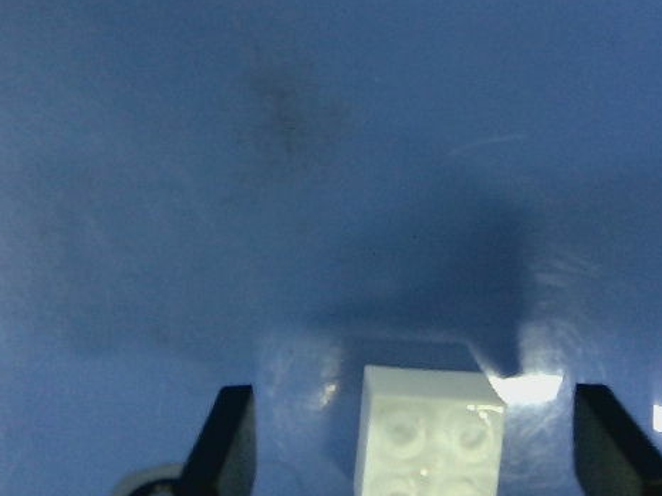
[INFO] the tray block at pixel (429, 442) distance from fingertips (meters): 0.01
